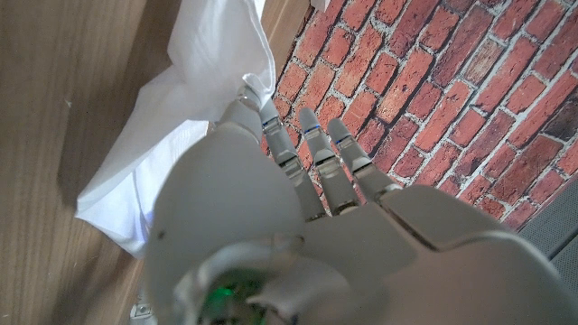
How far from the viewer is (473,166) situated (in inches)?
23.16

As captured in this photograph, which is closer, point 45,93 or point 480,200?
point 45,93

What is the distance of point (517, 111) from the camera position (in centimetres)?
54.9

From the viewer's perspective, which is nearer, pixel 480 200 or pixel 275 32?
pixel 275 32

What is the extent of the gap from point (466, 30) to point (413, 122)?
24.0cm

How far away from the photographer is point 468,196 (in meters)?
0.607

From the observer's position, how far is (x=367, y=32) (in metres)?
0.555

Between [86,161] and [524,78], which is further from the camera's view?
[524,78]

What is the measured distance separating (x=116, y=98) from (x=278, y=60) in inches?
17.10

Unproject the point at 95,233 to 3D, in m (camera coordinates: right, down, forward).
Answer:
(-0.220, 0.070, 0.233)

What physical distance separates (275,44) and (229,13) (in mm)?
361

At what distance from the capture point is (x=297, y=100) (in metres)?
0.613

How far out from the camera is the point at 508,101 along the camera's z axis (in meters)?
0.546

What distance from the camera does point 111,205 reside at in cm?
22.1

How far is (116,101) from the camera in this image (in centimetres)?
17.9

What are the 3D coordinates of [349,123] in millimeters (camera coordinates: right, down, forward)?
(194, -123, 606)

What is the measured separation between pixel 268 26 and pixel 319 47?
24.3 cm

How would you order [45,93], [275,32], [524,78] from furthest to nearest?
[524,78]
[275,32]
[45,93]

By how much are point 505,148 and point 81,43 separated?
2.881 feet

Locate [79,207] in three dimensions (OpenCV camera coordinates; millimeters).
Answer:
(-195, 35, 192)

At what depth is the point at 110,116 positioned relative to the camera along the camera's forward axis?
18.1 centimetres

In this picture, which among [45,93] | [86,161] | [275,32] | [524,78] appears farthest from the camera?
[524,78]

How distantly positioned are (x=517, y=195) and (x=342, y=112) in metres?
0.555
